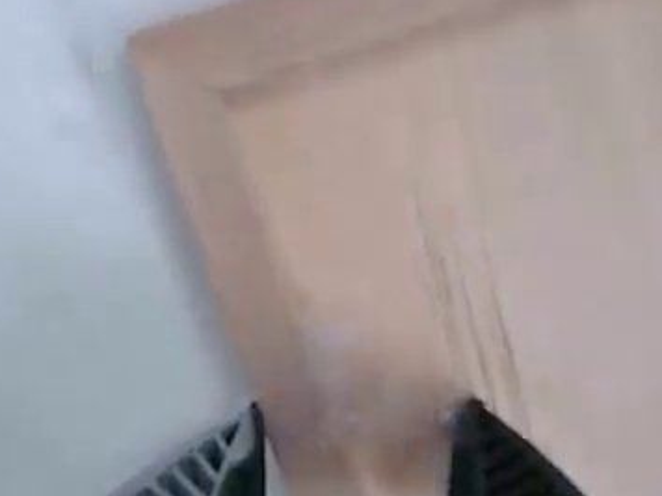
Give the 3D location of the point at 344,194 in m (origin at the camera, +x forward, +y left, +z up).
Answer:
(0.116, -0.002, 0.007)

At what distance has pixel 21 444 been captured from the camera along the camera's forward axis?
5.07 inches

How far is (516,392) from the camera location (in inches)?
4.88

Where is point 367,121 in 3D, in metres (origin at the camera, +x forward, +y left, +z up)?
(0.113, -0.005, 0.017)

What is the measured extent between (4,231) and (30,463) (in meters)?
0.038

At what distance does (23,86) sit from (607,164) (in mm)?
79

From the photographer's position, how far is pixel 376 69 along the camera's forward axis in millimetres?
111

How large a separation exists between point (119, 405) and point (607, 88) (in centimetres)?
8.3

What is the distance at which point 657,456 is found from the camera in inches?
4.97

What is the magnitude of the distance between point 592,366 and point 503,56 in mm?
46

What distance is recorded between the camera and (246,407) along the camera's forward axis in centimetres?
12.4

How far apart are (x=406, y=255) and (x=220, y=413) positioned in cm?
3.7

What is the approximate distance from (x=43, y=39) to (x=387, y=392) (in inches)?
2.70

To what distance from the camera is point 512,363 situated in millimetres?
123

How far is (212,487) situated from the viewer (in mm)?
105

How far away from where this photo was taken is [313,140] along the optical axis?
0.114m

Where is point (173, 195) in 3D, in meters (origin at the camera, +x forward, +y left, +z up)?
(0.117, 0.022, 0.007)

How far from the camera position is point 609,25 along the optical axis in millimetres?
109
